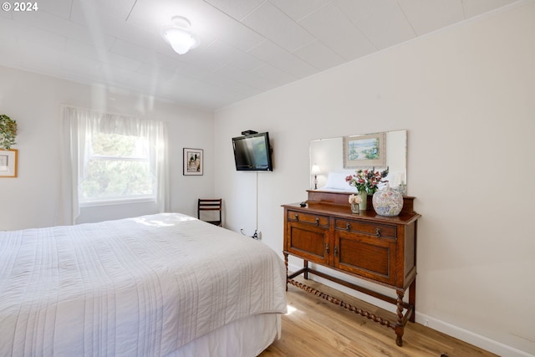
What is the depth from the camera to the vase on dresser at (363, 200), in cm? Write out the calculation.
Edges: (362, 191), (364, 211)
Actual size parallel to the image plane ≈ 19.2 cm
Apparent size = √((364 - 362)² + (211 - 191)²) = 20 px
Focal length ≈ 230 px
Depth = focal length · actual size / apparent size = 230 · 19.2 / 20 = 220.8 cm
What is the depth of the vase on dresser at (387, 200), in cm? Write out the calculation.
Edges: (387, 184), (387, 217)
Actual size parallel to the image plane ≈ 27.9 cm
Apparent size = 217 - 184 = 33 px
Depth = focal length · actual size / apparent size = 230 · 27.9 / 33 = 194.5 cm
